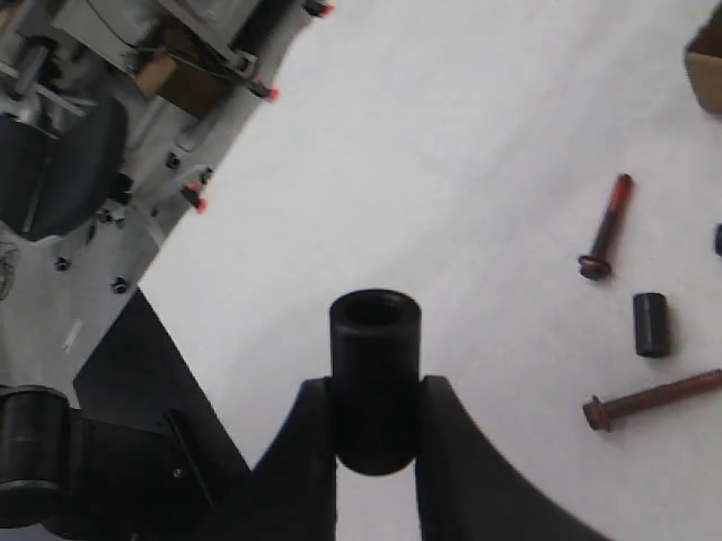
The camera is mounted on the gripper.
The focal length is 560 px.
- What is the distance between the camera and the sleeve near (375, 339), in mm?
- Around 99 mm.
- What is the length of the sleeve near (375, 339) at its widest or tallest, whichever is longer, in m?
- Around 0.036 m.
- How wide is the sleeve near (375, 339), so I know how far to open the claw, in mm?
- Around 17 mm.
